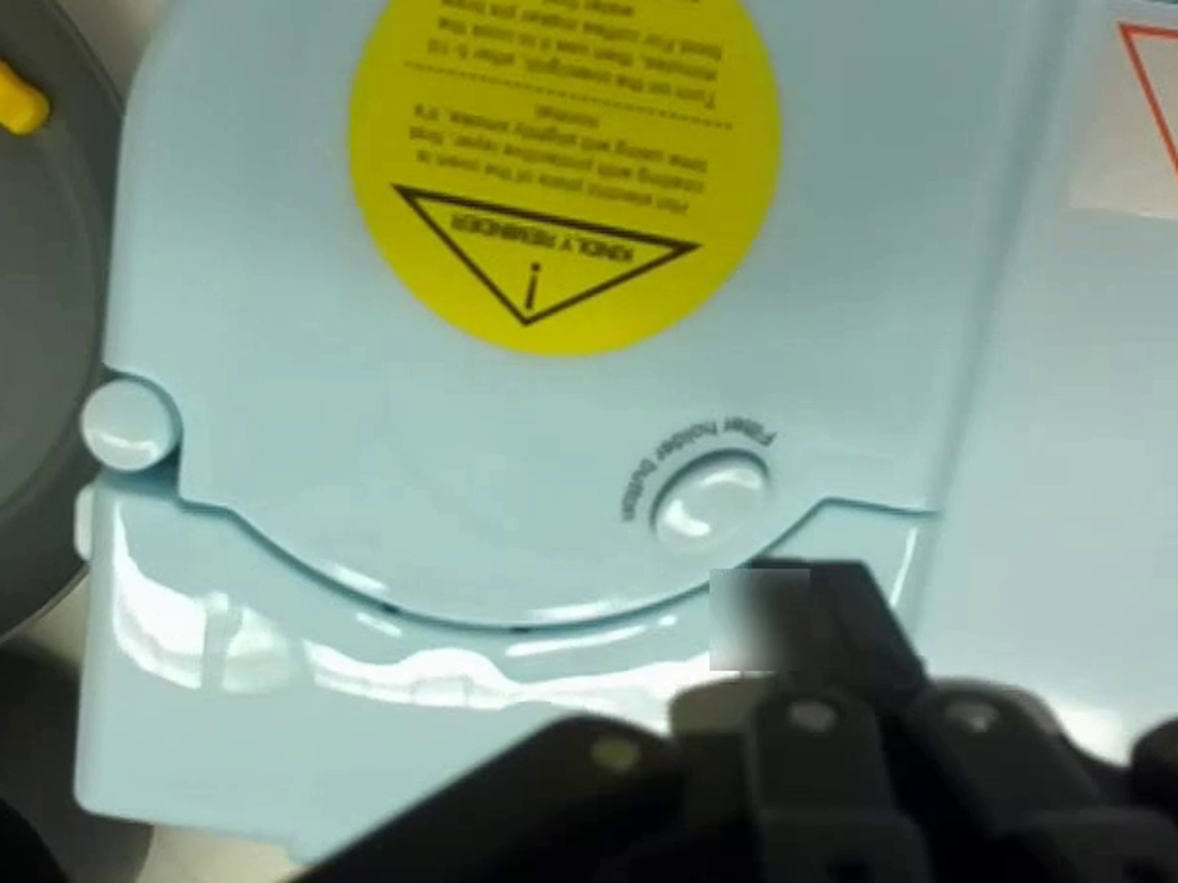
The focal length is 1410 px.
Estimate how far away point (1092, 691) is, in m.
0.233
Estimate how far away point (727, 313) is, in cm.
21.7
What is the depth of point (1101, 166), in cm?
21.2
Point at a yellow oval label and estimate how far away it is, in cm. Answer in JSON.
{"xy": [565, 81], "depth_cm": 21.1}
